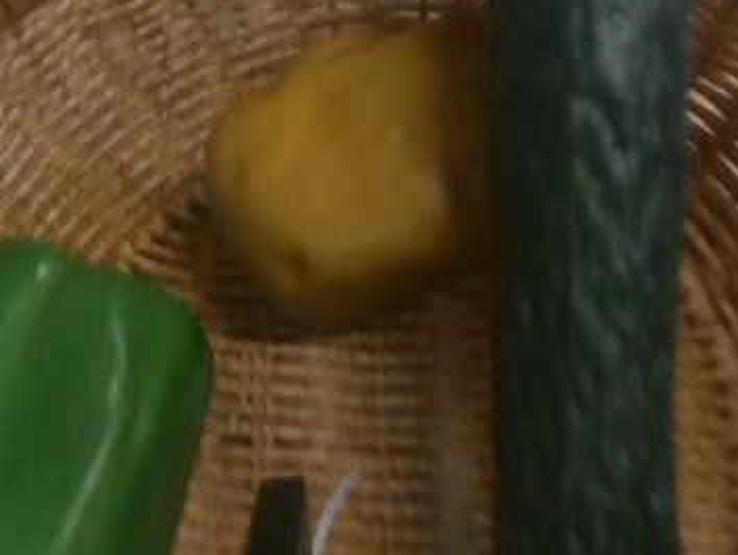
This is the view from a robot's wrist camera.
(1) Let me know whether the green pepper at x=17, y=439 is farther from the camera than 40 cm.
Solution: no
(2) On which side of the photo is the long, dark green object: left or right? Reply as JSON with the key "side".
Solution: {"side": "right"}
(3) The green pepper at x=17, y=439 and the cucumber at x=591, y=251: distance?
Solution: approximately 11 cm
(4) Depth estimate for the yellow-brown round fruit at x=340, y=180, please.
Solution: approximately 26 cm
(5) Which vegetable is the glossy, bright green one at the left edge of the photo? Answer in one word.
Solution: Pepper
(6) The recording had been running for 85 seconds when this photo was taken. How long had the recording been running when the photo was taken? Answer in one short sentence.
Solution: It had been running for 85 seconds.
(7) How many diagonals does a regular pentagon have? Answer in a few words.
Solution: Five diagonals
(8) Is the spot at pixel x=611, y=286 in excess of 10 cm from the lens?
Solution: yes
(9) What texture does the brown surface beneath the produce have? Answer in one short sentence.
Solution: It has a woven, wicker-like texture.
